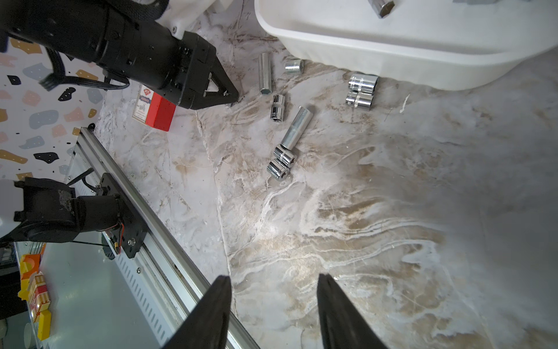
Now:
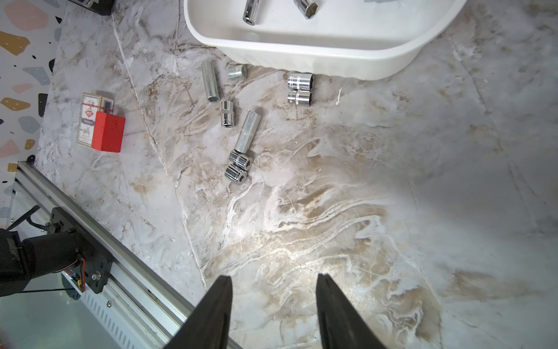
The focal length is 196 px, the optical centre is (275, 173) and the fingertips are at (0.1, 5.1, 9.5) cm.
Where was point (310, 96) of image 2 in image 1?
[371, 99]
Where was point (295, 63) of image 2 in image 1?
[362, 62]
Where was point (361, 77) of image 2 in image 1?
[437, 85]
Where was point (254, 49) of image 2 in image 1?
[319, 41]
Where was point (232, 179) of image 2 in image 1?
[273, 174]
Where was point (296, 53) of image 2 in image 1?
[367, 50]
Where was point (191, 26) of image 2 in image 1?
[259, 13]
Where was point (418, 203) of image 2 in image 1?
[487, 237]
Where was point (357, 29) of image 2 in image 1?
[437, 33]
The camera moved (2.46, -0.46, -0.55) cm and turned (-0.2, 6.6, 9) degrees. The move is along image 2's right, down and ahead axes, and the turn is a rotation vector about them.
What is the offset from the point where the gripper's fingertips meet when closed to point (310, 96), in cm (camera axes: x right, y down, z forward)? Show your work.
Match in image 1: (371, 99)
Lens distortion: small
With the camera's turn undone = (371, 99) rotated by (0.2, -6.6, -9) degrees = (333, 90)
Shift in x = 333 - 310 = 23 px
Pixels from centre = 333 - 275 = 58 px
Depth = (focal length * move right - pixels from centre * move ahead) / shift = (196 * 2.46 - 58 * (-0.55)) / 23 = (482.16 - (-31.9)) / 23 = 514.06 / 23 = 22.4 cm
Right of the camera ~ 4.0 cm
Down from the camera ~ -8.2 cm
From the fingertips = (right, down, depth) - fingertips = (4.0, -8.2, 22.4) - (0.1, 5.1, 9.5) = (3.9, -13.3, 12.9) cm
Would closing now pinch that exact spot? no
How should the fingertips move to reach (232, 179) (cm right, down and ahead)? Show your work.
Match in image 1: (273, 174)
Lens distortion: small
With the camera's turn undone = (273, 174) rotated by (0.2, -6.6, -9) degrees = (251, 175)
Shift in x = 251 - 232 = 19 px
Pixels from centre = 251 - 275 = -24 px
Depth = (focal length * move right - pixels from centre * move ahead) / shift = (196 * 2.46 - (-24) * (-0.55)) / 19 = (482.16 - 13.2) / 19 = 468.96 / 19 = 24.7 cm
Right of the camera = (x - centre x) * depth / focal length = (232 - 275) * 24.7 / 196 = -5.4 cm
Down from the camera = (y - centre y) * depth / focal length = (179 - 173) * 24.7 / 196 = 0.8 cm
From the fingertips = (right, down, depth) - fingertips = (-5.4, 0.8, 24.7) - (0.1, 5.1, 9.5) = (-5.5, -4.3, 15.2) cm
Would closing now pinch that exact spot? no
